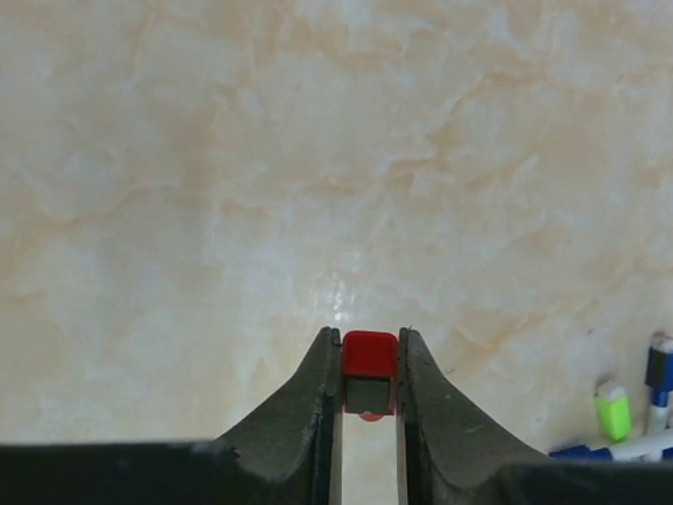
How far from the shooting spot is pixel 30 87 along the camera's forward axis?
0.204 metres

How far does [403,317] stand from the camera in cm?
26.3

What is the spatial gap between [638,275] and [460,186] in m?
0.126

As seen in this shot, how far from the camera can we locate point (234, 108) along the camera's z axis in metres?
0.227

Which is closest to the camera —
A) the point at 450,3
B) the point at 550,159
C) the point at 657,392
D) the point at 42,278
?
the point at 42,278

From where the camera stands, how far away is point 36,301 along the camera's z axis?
213mm

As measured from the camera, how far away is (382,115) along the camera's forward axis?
0.247 metres

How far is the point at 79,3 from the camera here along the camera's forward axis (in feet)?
0.673

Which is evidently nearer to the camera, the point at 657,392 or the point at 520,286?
the point at 520,286

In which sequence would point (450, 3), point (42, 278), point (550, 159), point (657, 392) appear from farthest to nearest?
point (657, 392) → point (550, 159) → point (450, 3) → point (42, 278)

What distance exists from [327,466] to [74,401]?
180 mm

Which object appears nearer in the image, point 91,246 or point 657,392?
point 91,246

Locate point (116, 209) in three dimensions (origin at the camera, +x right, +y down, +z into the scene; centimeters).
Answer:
(-8.1, -1.6, 21.8)

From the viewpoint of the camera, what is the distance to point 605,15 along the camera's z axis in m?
0.277

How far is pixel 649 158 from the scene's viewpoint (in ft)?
0.979

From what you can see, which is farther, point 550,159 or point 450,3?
point 550,159

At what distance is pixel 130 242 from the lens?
221 mm

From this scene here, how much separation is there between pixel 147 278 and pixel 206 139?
5.8 centimetres

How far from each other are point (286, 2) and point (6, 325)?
0.159 m

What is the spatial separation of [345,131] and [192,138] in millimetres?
61

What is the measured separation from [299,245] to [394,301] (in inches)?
2.04

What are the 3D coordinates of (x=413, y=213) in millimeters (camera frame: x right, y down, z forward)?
(35, -18, 257)

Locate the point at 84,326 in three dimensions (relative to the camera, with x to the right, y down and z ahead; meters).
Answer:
(-0.093, 0.028, 0.219)
